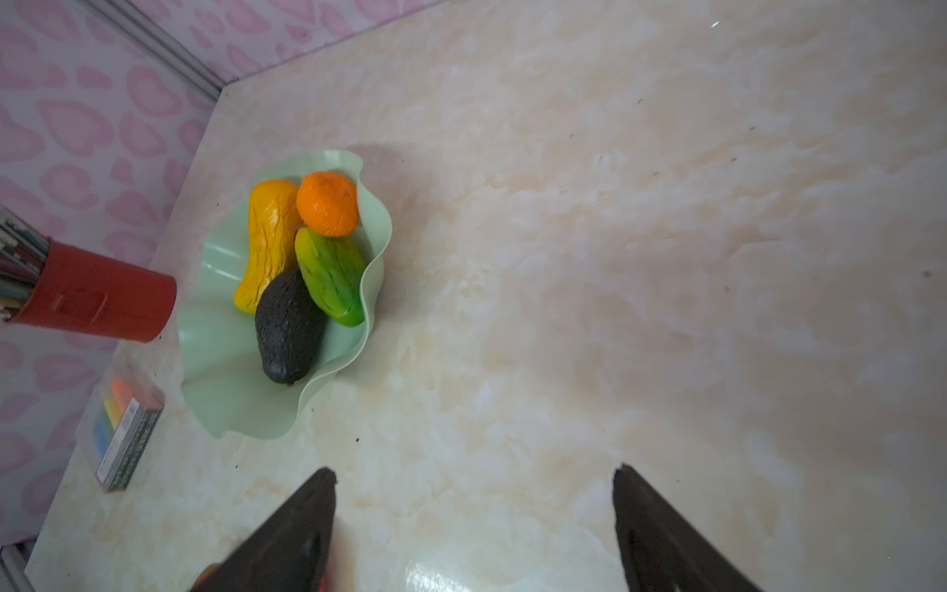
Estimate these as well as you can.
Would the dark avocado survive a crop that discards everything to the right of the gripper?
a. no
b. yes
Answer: b. yes
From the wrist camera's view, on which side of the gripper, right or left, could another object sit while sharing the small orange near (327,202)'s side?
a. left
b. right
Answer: a. left
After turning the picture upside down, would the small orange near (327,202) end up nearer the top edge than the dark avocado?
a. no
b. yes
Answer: a. no
